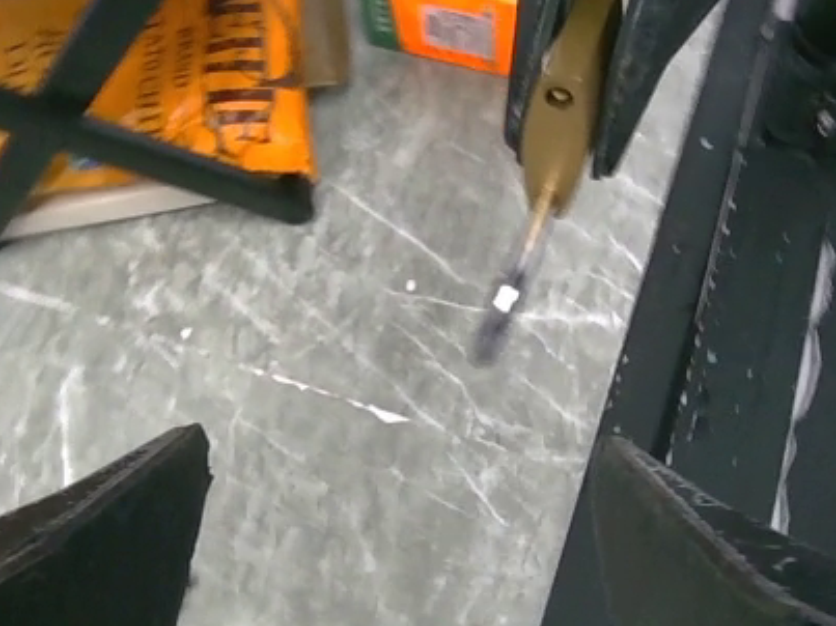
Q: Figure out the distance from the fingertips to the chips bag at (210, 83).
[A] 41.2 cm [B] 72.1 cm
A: A
